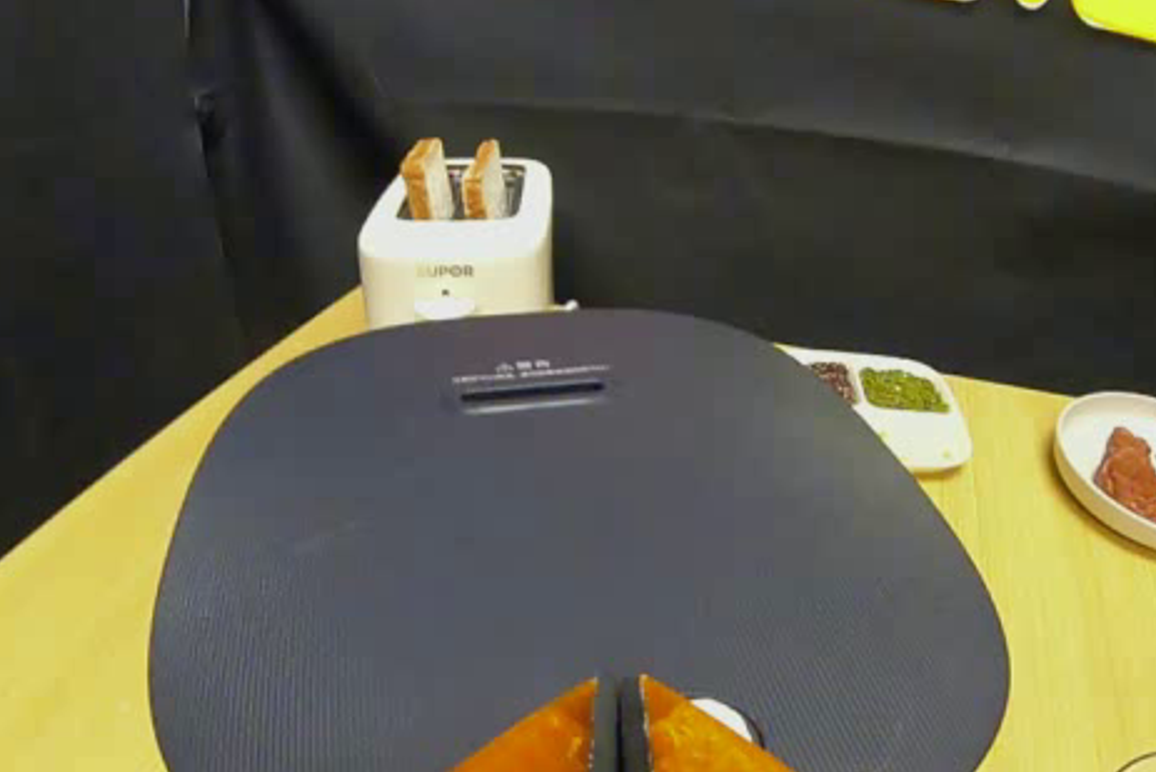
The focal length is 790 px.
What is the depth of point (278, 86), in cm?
75.3
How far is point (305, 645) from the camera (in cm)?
15.3
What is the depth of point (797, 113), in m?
0.740
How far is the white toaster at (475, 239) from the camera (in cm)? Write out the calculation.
True size ≈ 12.2 cm
Edges: (358, 252), (551, 231)
Apparent size = √((551 − 358)² + (252 − 231)²) = 194 px
Depth = focal length × true size ÷ apparent size = 790 × 12.2 ÷ 194 = 49.7 cm
